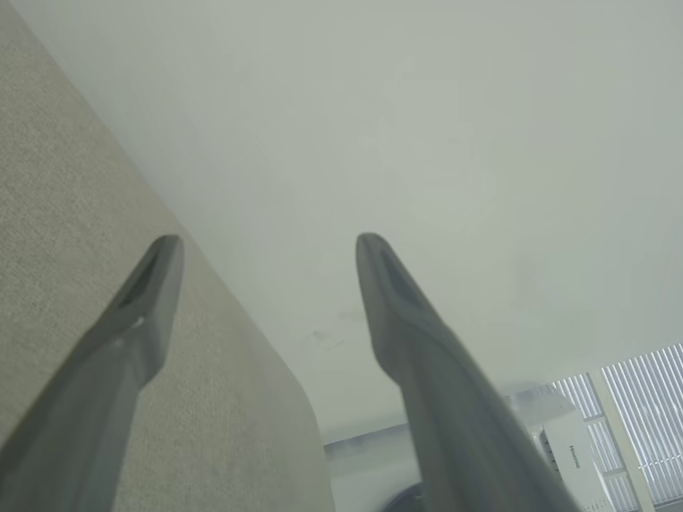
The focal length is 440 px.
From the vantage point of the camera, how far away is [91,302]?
267 millimetres

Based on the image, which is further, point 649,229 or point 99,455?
point 649,229

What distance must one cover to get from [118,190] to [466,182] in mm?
600

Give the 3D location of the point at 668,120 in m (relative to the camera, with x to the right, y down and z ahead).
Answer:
(0.563, -0.235, 0.791)

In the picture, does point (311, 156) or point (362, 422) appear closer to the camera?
point (311, 156)

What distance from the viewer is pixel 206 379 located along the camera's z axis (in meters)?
0.386

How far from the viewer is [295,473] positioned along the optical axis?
21.41 inches

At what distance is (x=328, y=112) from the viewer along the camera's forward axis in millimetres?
635

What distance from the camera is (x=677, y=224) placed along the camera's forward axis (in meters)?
0.981

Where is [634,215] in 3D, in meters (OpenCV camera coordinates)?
(0.583, -0.084, 0.935)

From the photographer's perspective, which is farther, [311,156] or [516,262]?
[516,262]

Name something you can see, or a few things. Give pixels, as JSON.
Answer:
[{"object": "white machine", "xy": [565, 446]}]

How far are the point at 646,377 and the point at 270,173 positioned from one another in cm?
128.4

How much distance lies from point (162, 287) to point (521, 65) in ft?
2.335

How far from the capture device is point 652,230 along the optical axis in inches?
38.57

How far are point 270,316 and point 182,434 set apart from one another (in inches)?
23.28

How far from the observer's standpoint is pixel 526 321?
1107mm

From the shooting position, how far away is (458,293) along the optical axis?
986mm
